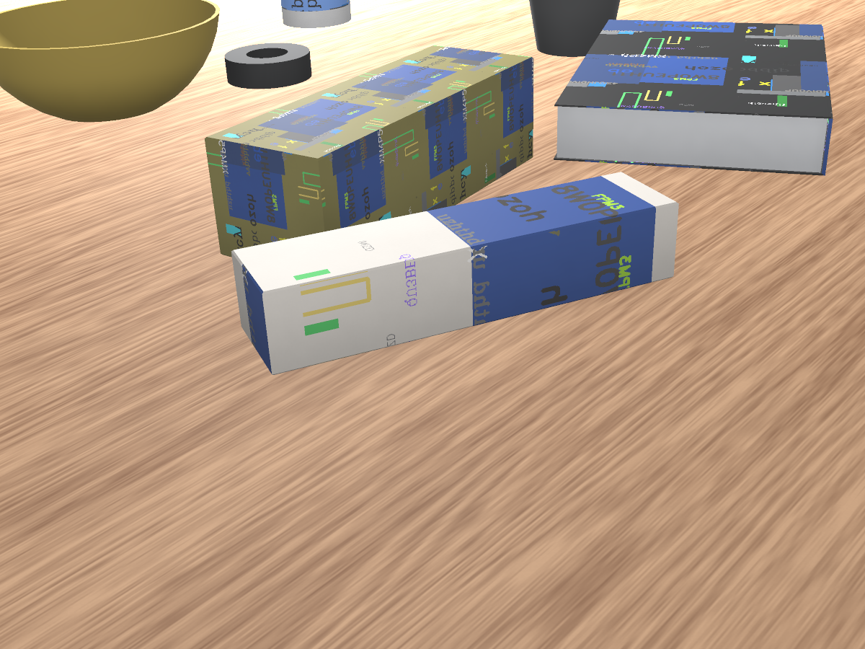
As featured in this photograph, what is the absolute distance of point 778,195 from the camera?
591 millimetres

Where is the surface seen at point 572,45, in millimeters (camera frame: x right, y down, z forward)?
(111, -221, 864)

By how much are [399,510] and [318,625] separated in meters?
0.057

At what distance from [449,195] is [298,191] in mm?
112

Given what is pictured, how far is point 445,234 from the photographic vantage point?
465 millimetres

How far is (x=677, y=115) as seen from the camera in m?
0.625

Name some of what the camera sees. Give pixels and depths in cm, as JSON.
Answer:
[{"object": "bowl", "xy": [106, 67], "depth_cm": 70.3}, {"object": "box", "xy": [373, 147], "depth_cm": 51.8}]

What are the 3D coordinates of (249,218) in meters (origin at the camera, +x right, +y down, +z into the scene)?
(-0.088, -0.051, 0.525)

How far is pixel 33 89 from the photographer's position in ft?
2.354

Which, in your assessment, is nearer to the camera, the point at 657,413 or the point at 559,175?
the point at 657,413

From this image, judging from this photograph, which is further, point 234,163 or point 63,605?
point 234,163

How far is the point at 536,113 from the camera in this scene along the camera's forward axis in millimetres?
739

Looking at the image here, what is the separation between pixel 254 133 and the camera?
1.711 ft

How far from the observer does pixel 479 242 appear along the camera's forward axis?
456 mm

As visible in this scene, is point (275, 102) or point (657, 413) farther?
point (275, 102)

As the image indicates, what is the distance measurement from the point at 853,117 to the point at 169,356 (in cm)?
47.9

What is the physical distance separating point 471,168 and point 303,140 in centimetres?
12.2

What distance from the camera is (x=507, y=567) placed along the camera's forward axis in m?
0.332
